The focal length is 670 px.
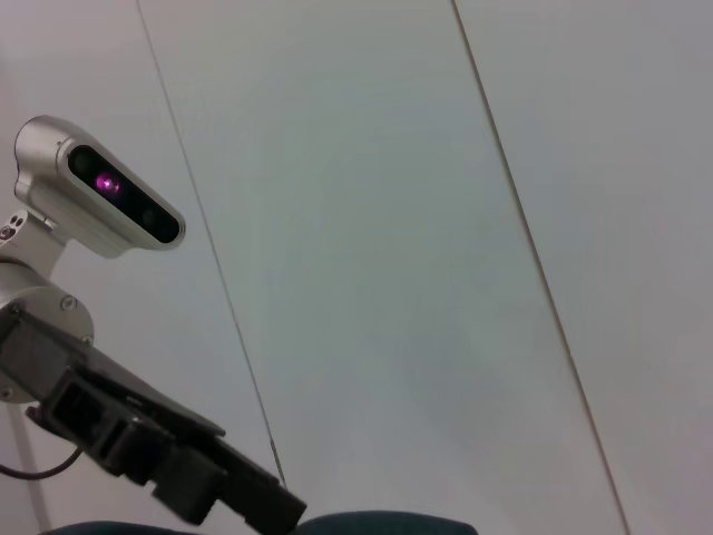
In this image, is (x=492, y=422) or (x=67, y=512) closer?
(x=492, y=422)

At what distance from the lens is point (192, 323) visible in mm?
790

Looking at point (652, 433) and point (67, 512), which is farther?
point (67, 512)

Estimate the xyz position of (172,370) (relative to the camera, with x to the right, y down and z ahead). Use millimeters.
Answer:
(-237, 125, 836)

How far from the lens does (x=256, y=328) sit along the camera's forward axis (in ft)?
2.308

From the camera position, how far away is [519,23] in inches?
17.76

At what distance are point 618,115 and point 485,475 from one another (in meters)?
0.287

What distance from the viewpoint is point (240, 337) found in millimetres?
728

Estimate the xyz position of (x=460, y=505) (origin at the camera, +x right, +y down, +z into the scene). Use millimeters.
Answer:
(79, 193, 554)

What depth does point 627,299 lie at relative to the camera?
0.435m

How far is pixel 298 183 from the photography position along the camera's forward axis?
0.621m

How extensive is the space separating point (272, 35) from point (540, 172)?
290 millimetres

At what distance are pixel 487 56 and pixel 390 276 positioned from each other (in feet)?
0.623

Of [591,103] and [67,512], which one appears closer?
[591,103]

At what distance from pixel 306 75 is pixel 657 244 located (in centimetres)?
32.5

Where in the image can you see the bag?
[379, 524]

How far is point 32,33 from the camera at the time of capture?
0.917m

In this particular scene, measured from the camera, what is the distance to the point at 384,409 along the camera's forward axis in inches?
23.36
